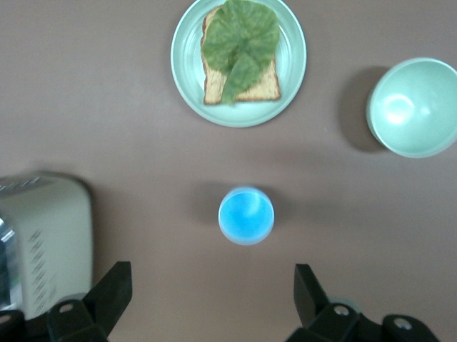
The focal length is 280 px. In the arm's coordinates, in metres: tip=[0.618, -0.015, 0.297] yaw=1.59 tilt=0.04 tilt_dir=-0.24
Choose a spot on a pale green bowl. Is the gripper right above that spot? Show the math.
Pale green bowl: at (411, 108)
Going straight down, the gripper lands at: (226, 189)
Offset right in the picture ≈ 0.291 m
Offset up in the picture ≈ 0.126 m
Picture right, in the arm's axes = (cos(yaw), sin(yaw)) = (cos(1.59), sin(1.59)) = (-0.019, 1.000)
Picture up, in the arm's axes = (-sin(yaw), cos(yaw)) = (-1.000, -0.019)
Move = offset right × picture right + offset up × picture up = 0.291 × (-0.019, 1.000) + 0.126 × (-1.000, -0.019) = (-0.132, 0.289) m
New position = tip + move = (0.618, -0.015) + (-0.132, 0.289) = (0.486, 0.274) m
Distance to move = √((-0.132)² + 0.289²) = 0.318 m
Lined up (within 0.02 m)? 0.318 ≥ 0.02, so no
